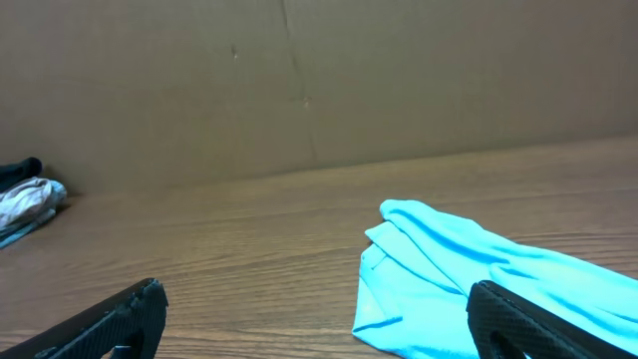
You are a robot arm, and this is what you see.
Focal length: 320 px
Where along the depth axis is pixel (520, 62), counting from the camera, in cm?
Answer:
52.6
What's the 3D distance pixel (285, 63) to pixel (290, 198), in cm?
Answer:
23.6
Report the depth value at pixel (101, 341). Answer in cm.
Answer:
6.8
